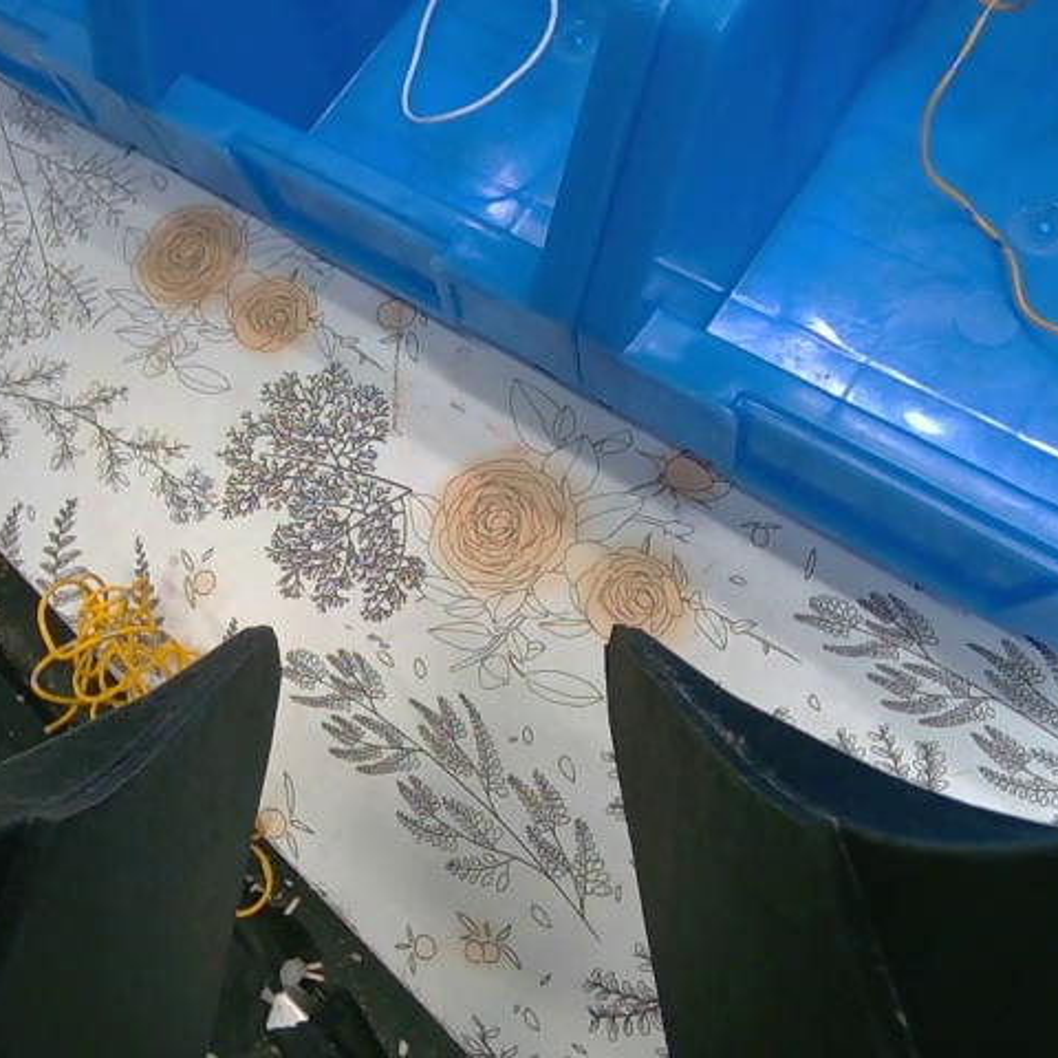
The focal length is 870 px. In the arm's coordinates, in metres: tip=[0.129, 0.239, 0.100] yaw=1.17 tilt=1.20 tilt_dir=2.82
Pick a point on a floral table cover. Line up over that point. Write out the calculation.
Floral table cover: pixel (150, 391)
Going straight down, the gripper lands at: (512, 711)
Gap right in the image ≈ -0.116 m
Gap up in the image ≈ 0.105 m
Image right, in the arm's axes = (cos(yaw), sin(yaw)) = (cos(1.17), sin(1.17)) = (0.390, 0.921)
Image up, in the arm's axes = (-sin(yaw), cos(yaw)) = (-0.921, 0.390)
Move = gap right × image right + gap up × image up = -0.116 × (0.390, 0.921) + 0.105 × (-0.921, 0.390) = (-0.142, -0.066) m
Target = tip + move = (0.129, 0.239) + (-0.142, -0.066) = (-0.013, 0.173) m
Length of the move = √((-0.142)² + (-0.066)²) = 0.157 m
Lined up to begin with (within 0.02 m)? 0.157 ≥ 0.02, so no
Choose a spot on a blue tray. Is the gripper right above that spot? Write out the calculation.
Blue tray: pixel (695, 221)
Going straight down, the gripper lands at: (512, 711)
Gap right in the image ≈ 0.052 m
Gap up in the image ≈ 0.094 m
Image right, in the arm's axes = (cos(yaw), sin(yaw)) = (cos(1.17), sin(1.17)) = (0.390, 0.921)
Image up, in the arm's axes = (-sin(yaw), cos(yaw)) = (-0.921, 0.390)
Move = gap right × image right + gap up × image up = 0.052 × (0.390, 0.921) + 0.094 × (-0.921, 0.390) = (-0.066, 0.085) m
Target = tip + move = (0.129, 0.239) + (-0.066, 0.085) = (0.063, 0.324) m
Length of the move = √((-0.066)² + 0.085²) = 0.108 m
Lined up (within 0.02 m)? 0.108 ≥ 0.02, so no
